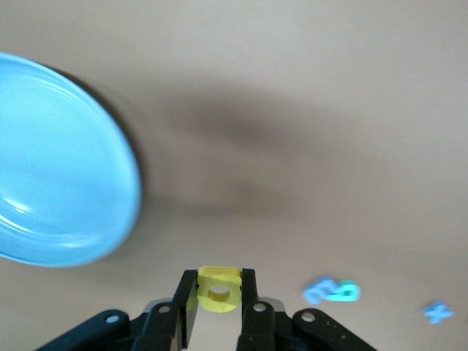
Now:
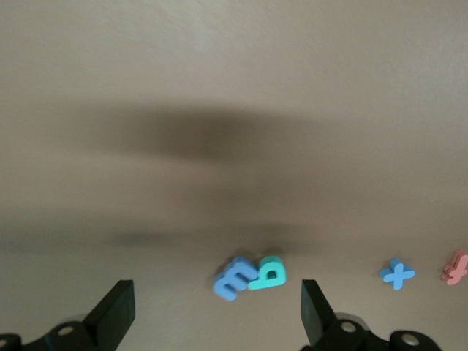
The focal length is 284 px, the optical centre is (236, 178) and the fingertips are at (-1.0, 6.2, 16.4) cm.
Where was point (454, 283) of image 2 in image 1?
out of view
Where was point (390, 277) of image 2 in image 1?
[431, 313]
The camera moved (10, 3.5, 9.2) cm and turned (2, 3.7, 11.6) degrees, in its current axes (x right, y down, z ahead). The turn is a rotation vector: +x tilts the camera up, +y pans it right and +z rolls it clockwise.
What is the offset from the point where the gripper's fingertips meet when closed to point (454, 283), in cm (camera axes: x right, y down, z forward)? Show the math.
Same point in image 1: out of view, so can't triangulate
Depth ≈ 26.4 cm
Right of the camera ≈ 20.5 cm
Down from the camera ≈ 9.8 cm
Offset = (right, down, depth) − fingertips = (20.5, 9.8, 26.4) − (-1.0, 6.2, 16.4) = (21.5, 3.6, 10.0) cm
Is that point where the fingertips would close? no
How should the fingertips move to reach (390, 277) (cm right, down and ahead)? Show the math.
Same point in image 1: (431, 313)
Lens distortion: small
Corrected for the turn = (431, 313) rotated by (-2, -3.7, -11.6) degrees = (431, 280)
Parallax in x = 431 − 390 = 41 px
Pixels from centre = 431 − 236 = 195 px
Depth = (focal length × move right − pixels from centre × move ahead) / parallax = (284 × 10 − 195 × 9.2) / 41 = (2840 − 1794) / 41 = 1046 / 41 = 25.5 cm
Right of the camera ≈ 14.0 cm
Down from the camera ≈ 9.0 cm
Offset = (right, down, depth) − fingertips = (14.0, 9.0, 25.5) − (-1.0, 6.2, 16.4) = (15.0, 2.8, 9.1) cm
Is that point where the fingertips would close? no
